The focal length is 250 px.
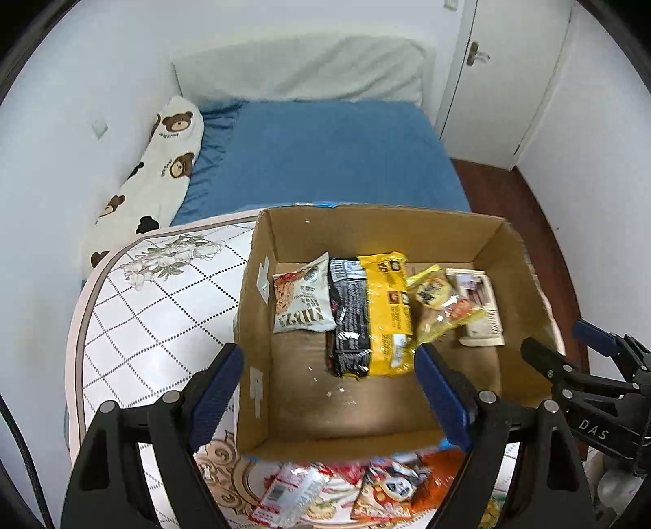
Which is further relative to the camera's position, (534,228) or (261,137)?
(534,228)

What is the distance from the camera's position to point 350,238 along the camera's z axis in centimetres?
31.6

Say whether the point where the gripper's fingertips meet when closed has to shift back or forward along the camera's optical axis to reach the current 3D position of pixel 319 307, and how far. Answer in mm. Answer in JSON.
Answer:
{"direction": "forward", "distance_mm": 154}

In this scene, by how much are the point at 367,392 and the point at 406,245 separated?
0.20 m

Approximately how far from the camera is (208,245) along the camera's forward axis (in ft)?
1.18

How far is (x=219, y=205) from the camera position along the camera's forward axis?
33.38 inches

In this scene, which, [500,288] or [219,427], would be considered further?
[500,288]

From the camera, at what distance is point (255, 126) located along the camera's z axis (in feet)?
3.44

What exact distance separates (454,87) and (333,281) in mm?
1649

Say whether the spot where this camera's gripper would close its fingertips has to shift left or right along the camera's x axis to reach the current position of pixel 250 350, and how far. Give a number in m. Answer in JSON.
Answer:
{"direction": "left", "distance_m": 0.071}

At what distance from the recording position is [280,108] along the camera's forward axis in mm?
1123

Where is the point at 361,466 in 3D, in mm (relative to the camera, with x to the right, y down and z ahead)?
(40, 222, 227)

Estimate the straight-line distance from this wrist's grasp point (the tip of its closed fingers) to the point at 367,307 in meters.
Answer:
0.17

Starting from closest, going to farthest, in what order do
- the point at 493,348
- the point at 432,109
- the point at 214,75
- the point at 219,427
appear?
the point at 219,427, the point at 493,348, the point at 214,75, the point at 432,109

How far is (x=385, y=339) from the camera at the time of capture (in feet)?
0.89

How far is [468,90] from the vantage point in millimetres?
1104

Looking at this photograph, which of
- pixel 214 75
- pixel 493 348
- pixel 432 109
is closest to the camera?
pixel 493 348

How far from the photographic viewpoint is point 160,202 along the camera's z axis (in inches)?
31.58

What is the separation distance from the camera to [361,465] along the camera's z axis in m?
0.23

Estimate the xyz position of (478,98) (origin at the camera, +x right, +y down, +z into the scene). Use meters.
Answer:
(1.021, -1.180, 1.136)

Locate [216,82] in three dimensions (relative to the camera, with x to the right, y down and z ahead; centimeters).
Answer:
(-62.7, -109.7, 102.0)

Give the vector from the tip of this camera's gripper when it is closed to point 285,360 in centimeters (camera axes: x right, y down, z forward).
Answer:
(-4.8, 6.8, 15.6)

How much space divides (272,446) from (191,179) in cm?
105.6

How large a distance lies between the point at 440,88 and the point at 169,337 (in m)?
1.77

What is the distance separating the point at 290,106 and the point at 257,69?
31.1 cm

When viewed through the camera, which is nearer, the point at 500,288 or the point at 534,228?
the point at 500,288

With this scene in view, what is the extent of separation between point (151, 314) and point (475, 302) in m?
0.44
